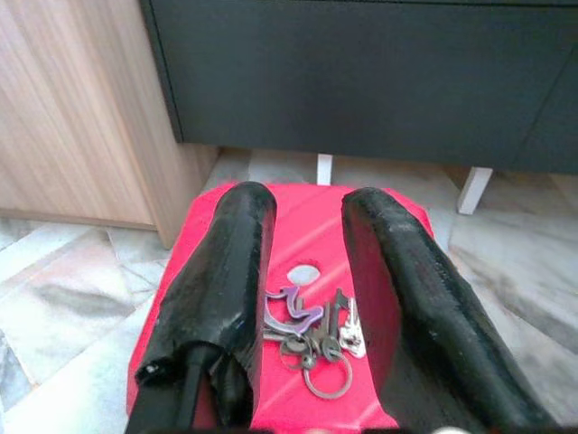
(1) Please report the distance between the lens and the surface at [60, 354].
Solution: about 72.9 cm
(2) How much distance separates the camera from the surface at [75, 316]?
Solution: about 78.9 cm
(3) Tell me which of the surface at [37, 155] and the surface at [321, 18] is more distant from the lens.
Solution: the surface at [37, 155]
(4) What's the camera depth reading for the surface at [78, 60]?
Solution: about 59.9 cm
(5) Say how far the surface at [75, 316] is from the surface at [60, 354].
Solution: about 8.4 cm
